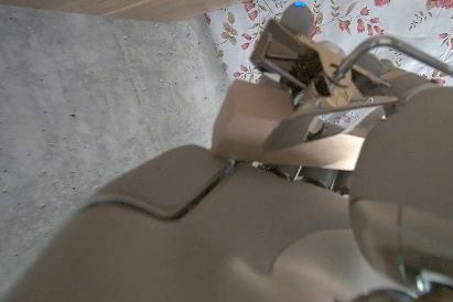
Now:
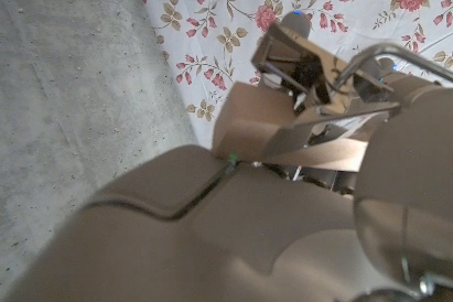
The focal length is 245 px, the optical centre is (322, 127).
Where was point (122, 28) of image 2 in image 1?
[191, 46]
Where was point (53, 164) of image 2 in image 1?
[144, 156]
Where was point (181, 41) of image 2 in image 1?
[237, 53]
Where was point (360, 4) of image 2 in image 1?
[396, 7]
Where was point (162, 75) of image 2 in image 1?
[221, 84]
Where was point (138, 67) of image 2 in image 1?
[202, 78]
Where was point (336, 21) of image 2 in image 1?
[373, 25]
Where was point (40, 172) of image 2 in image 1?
[136, 162]
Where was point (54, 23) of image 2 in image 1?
[145, 46]
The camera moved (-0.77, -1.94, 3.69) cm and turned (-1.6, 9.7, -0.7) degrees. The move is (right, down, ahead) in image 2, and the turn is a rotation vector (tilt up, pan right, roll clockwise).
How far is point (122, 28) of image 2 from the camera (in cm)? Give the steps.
In image 1: (191, 46)
Lens distortion: small, but non-square pixels can throw off triangulation
Estimated depth ≈ 56.0 cm
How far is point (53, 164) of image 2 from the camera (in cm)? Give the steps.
In image 1: (144, 156)
Lens distortion: small
Without the rotation = (144, 156) rotated by (1.6, -9.7, 0.7) degrees = (71, 150)
Disparity in x = 71 - 53 = 18 px
Pixels from centre = 71 - 322 = -251 px
Depth = (focal length × move right - pixels from centre × move ahead) / disparity = (245 × (-0.77) - (-251) × 3.69) / 18 = (-188.65 - (-926.19)) / 18 = 737.54 / 18 = 41.0 cm
